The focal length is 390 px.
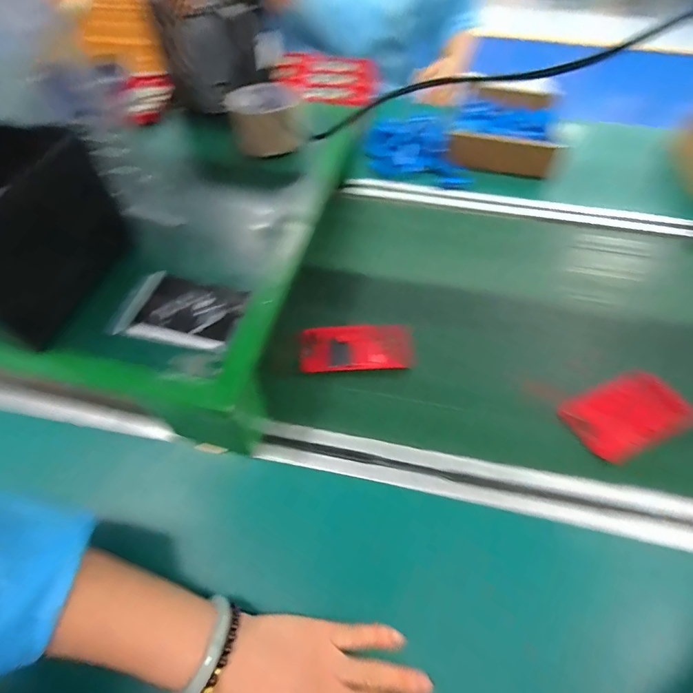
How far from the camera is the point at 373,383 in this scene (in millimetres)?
465

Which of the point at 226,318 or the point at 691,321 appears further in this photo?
the point at 691,321

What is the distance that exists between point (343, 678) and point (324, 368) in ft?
0.890

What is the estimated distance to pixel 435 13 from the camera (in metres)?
0.879

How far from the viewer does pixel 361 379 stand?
1.516 ft

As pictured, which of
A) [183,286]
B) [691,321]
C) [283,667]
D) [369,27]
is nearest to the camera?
[283,667]

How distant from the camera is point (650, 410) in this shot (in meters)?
0.368

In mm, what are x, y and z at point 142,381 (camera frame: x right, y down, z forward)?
(-168, 29, 319)

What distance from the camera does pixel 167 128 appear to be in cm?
54.9

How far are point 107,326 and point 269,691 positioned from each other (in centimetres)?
31.0

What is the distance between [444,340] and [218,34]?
483mm

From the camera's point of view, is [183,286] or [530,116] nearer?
[183,286]

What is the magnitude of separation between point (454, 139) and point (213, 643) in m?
0.728

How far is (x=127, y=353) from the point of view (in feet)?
1.061

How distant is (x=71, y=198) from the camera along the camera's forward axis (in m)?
0.361

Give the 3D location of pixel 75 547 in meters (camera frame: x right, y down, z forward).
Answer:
(-0.183, 0.136, 0.262)

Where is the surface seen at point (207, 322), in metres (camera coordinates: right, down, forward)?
(-0.124, -0.022, 0.345)

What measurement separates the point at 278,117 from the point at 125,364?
33.6 cm

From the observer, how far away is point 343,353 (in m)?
0.460

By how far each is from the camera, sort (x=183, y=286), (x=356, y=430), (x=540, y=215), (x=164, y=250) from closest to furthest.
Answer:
(x=183, y=286) → (x=164, y=250) → (x=356, y=430) → (x=540, y=215)

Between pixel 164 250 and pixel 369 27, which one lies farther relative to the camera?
pixel 369 27

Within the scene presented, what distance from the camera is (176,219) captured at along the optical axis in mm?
442
